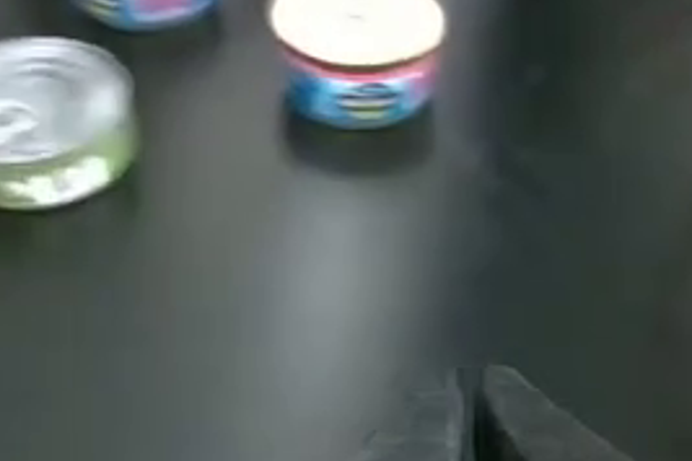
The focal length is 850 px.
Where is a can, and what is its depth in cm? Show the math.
Position in the image: (356, 16)
Endpoints: (283, 46), (439, 46)
Apparent span = 439 - 283 = 156 px
Physical span ≈ 7.4 cm
Depth = focal length * physical span / apparent span = 850 * 7.4 / 156 = 40.3 cm
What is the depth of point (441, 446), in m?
0.08
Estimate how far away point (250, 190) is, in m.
0.40
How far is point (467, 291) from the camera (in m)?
0.37
